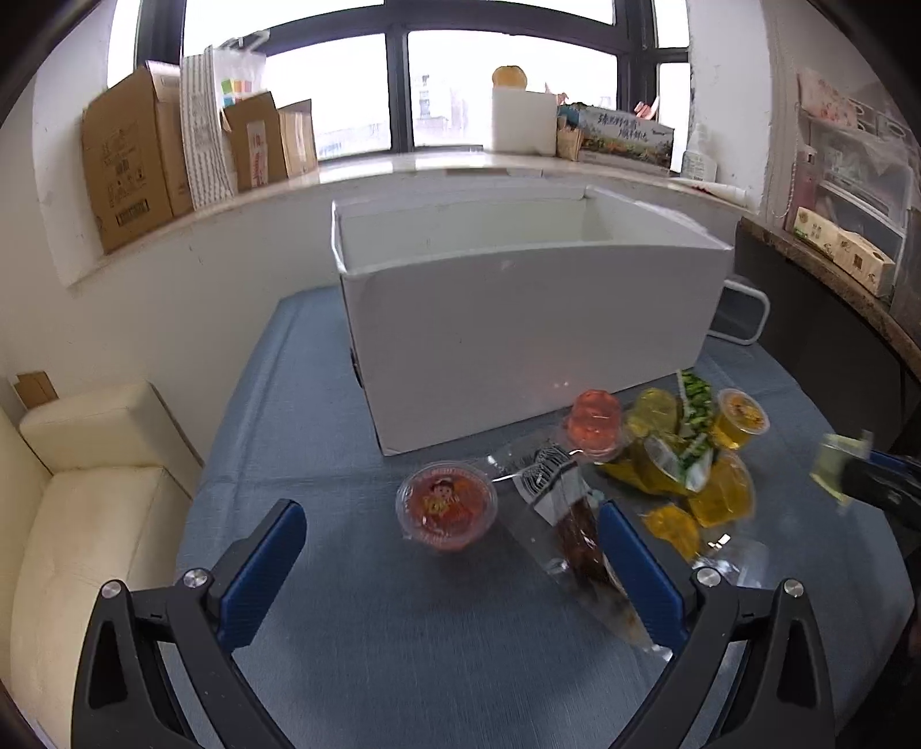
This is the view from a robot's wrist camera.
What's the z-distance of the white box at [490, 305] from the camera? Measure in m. 0.167 m from the camera.
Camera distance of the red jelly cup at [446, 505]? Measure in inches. 6.2 in from the camera.
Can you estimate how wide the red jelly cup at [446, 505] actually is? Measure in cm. It's about 4.7 cm across.
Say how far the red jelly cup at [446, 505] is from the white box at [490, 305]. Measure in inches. Best guess: 3.8 in.
